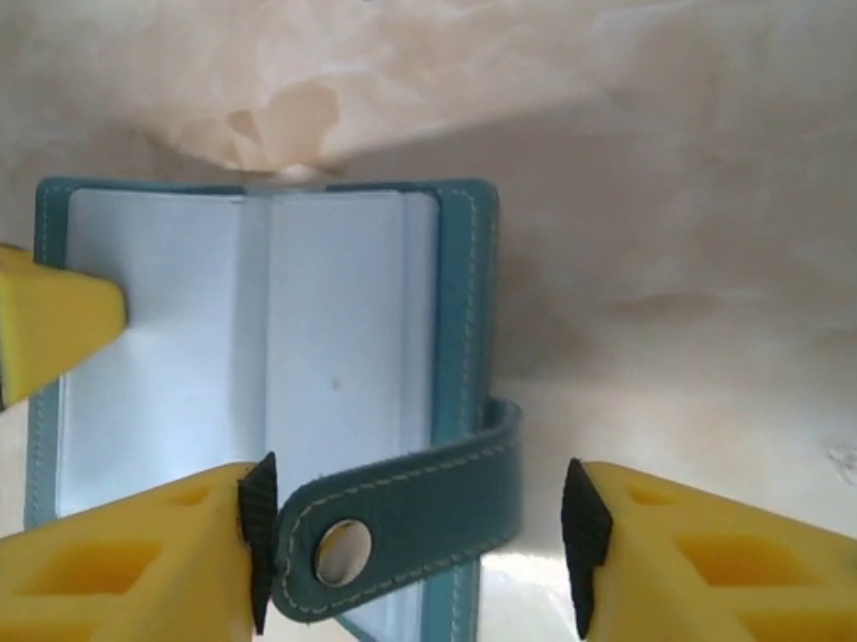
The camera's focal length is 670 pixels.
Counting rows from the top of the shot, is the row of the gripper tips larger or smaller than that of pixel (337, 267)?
larger
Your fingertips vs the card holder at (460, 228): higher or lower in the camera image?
lower
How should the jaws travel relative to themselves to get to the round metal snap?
left 1.0 cm, down 0.3 cm, back 0.6 cm
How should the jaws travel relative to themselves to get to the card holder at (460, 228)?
right 0.9 cm, up 1.7 cm, forward 5.3 cm
